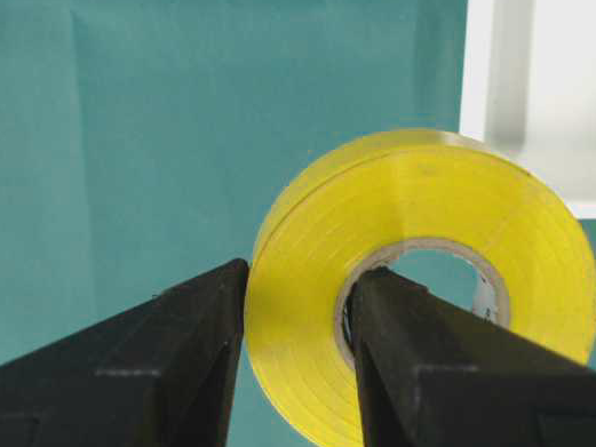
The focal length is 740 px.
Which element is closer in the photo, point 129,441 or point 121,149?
point 129,441

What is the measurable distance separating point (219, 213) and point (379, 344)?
24.1 centimetres

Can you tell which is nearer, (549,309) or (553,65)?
(549,309)

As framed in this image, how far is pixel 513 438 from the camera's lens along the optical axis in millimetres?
78

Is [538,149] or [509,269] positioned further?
[538,149]

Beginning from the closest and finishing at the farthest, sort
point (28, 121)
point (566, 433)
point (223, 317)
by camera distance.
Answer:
point (566, 433) < point (223, 317) < point (28, 121)

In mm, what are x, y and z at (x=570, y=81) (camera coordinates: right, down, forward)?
(125, -65, 344)

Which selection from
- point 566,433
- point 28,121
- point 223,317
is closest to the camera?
point 566,433

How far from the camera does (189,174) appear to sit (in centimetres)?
34.5

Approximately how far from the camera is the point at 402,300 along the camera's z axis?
11.9 centimetres

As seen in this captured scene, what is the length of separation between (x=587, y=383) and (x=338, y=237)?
61 millimetres

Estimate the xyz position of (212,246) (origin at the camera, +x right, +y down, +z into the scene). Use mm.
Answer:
(-41, 11, 357)

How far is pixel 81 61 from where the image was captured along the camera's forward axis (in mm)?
326

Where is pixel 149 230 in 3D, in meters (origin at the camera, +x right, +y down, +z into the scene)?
(-0.070, 0.003, 0.352)

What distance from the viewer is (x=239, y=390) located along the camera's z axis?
1.242 ft

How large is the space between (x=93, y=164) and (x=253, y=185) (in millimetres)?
73

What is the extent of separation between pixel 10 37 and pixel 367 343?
254mm

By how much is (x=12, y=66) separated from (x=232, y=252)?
127 mm

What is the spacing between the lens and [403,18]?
1.085 ft

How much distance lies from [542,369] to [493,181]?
0.054 meters

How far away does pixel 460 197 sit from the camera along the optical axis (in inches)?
5.33

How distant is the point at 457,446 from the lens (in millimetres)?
78

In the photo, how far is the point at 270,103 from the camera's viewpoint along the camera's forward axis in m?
0.338
